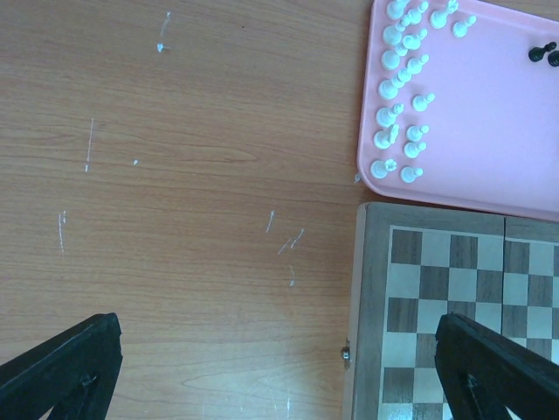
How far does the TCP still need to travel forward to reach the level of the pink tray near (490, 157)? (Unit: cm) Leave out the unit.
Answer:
27.9
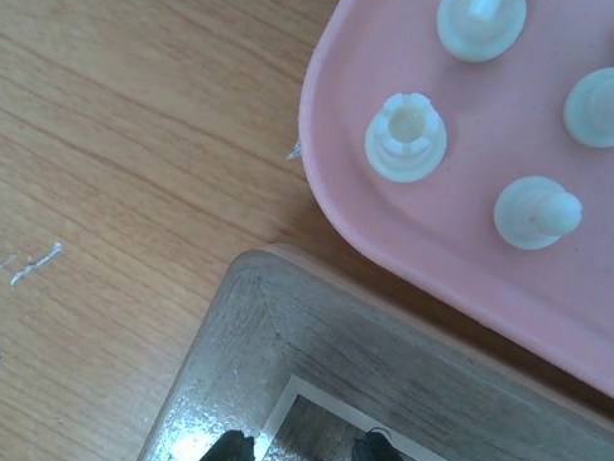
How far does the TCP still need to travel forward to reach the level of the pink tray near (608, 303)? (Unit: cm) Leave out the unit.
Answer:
2.7
